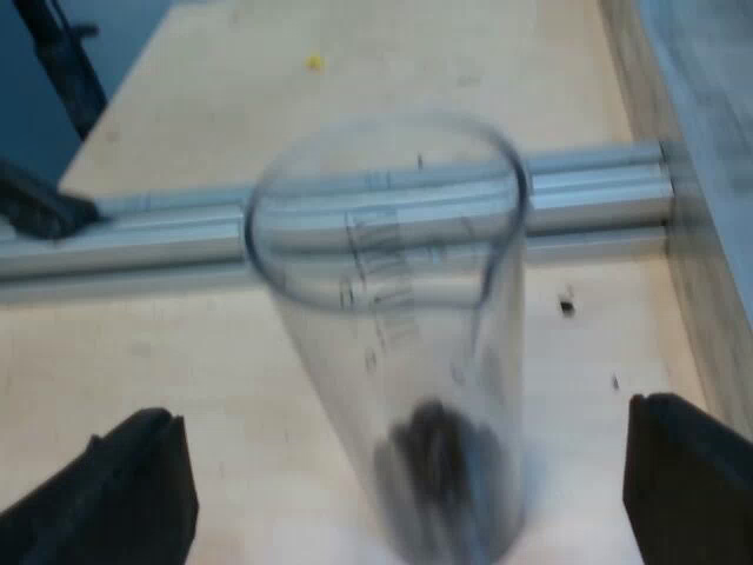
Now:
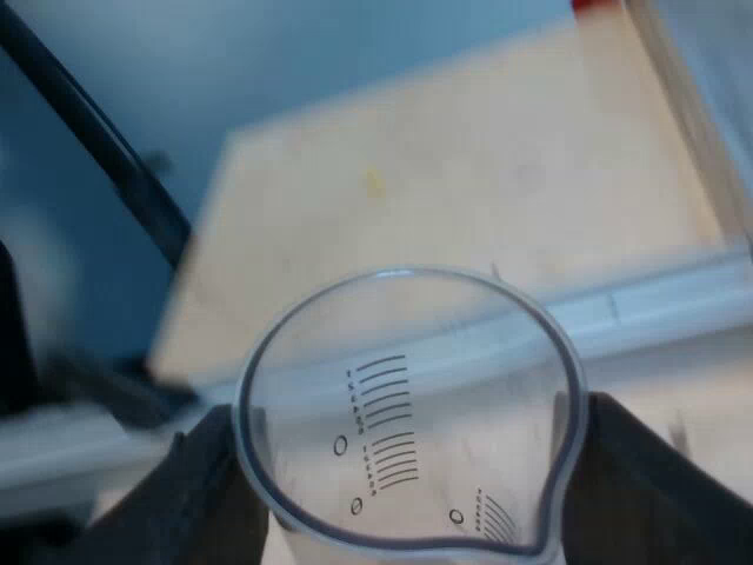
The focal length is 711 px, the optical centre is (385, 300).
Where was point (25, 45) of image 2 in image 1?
out of view
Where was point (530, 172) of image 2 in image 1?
[470, 78]
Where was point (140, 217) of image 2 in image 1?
[55, 78]
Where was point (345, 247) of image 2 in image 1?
[276, 118]
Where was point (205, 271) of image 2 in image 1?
[124, 120]
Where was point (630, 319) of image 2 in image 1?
[543, 199]
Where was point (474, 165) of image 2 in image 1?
[417, 64]
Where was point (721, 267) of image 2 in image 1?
[632, 166]
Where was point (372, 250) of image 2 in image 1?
[304, 124]
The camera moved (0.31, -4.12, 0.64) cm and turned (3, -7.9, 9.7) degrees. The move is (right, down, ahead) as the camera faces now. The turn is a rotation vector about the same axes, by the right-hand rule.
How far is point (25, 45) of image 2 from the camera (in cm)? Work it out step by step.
In image 1: out of view, so can't triangulate
Depth by eye ≈ 59.8 cm
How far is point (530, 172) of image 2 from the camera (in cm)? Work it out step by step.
In image 1: (470, 78)
Lens distortion: small
Corrected for the turn = (470, 78) rotated by (-3, 7.9, -9.7) degrees = (533, 94)
Disparity in y = 94 - 172 = -78 px
Pixels from centre = 94 - 300 = -206 px
Depth = (focal length · move down - pixels from centre · move ahead) / disparity = (711 · (-4.12) - (-206) · 0.64) / (-78) = (-2929.32 - (-131.84)) / (-78) = -2797.48 / (-78) = 35.9 cm
